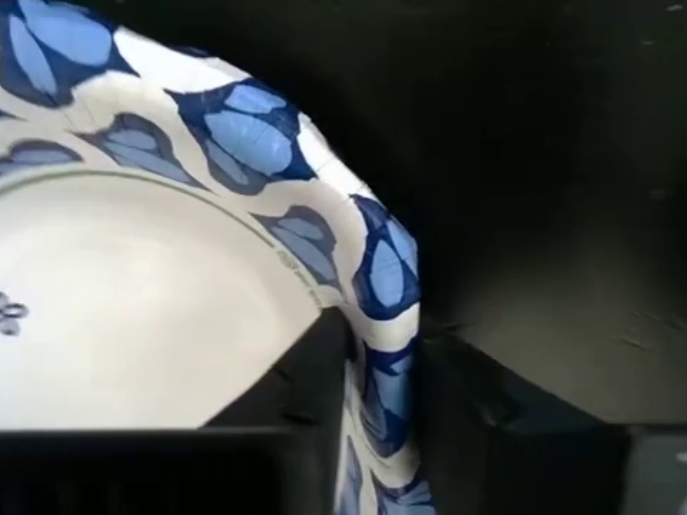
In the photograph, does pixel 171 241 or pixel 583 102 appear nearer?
pixel 583 102

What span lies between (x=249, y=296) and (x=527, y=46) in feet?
0.260

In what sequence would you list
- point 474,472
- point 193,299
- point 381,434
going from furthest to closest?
point 193,299 > point 381,434 > point 474,472

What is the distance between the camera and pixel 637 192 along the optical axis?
3.55 inches

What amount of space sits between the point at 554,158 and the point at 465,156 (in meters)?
0.017

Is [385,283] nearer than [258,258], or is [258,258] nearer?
[385,283]

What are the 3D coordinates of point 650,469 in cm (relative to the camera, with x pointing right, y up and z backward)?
(2.5, -1.7, -3.7)

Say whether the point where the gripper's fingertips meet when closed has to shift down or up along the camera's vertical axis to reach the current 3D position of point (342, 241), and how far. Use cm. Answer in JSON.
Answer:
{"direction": "up", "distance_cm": 2.2}

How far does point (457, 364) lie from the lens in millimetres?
79

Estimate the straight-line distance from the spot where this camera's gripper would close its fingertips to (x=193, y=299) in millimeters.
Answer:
48

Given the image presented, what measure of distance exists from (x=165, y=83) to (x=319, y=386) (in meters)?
0.058

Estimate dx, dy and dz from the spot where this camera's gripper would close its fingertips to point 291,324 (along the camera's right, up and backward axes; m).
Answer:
(-0.022, 0.002, -0.004)

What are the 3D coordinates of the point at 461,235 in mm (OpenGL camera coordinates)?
(26, 5, -103)

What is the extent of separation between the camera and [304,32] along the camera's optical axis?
3.75 inches

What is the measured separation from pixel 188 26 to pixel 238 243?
0.049 m

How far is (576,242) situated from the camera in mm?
97

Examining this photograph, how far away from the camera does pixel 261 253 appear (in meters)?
0.108

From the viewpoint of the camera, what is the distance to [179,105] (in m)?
0.081

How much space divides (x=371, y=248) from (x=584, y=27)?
5.4 centimetres

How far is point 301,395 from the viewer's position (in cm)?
6.7

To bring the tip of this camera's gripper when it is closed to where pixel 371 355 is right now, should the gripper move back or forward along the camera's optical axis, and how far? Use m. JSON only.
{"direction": "back", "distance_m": 0.020}

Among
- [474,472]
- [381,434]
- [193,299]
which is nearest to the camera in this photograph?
[474,472]

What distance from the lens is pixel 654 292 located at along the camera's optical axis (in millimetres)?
97

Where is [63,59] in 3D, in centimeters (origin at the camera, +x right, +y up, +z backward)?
(-4.8, 3.4, -7.9)

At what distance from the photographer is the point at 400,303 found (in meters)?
0.086

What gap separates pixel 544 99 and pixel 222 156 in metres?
0.062
